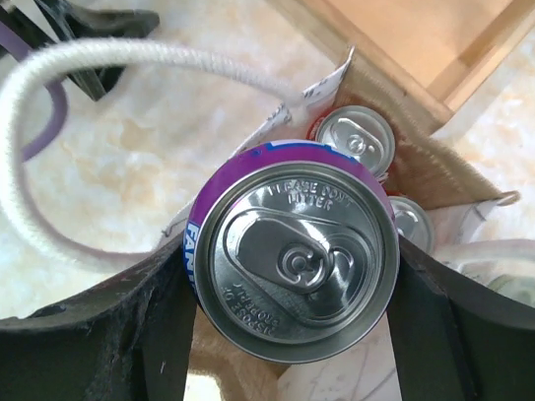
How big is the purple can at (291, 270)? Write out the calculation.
Physical size ≈ 6.0 cm
Edge pixels: (291, 141), (291, 363)
Size in the image = 363 - 141 = 222 px
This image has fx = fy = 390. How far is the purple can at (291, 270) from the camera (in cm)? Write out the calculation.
Depth = focal length * physical size / size in the image = 390 * 6.0 / 222 = 10.5 cm
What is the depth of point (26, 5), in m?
0.330
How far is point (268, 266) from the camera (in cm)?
10.0
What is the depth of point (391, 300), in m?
0.124
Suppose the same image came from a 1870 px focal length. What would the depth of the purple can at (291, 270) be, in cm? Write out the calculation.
Depth = focal length * physical size / size in the image = 1870 * 6.0 / 222 = 50.5 cm
